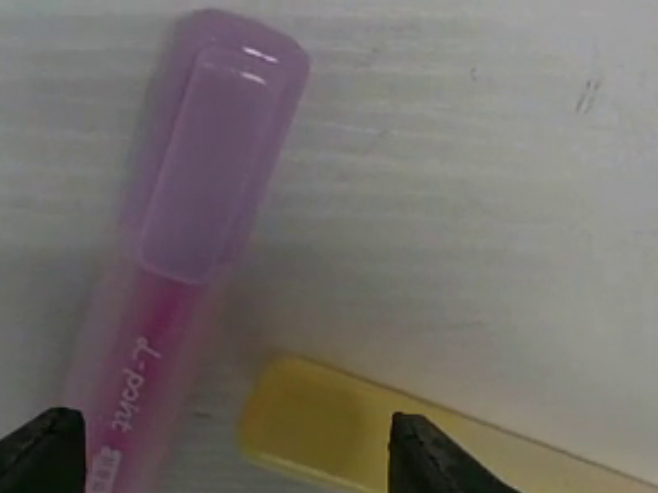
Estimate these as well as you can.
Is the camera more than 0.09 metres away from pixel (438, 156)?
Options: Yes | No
Yes
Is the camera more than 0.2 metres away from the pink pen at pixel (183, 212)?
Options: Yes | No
No
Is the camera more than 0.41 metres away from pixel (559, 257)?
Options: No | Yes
No
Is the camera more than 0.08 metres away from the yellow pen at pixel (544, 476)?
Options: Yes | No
Yes
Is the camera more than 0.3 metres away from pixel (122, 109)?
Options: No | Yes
No
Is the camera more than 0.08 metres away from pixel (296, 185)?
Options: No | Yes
Yes
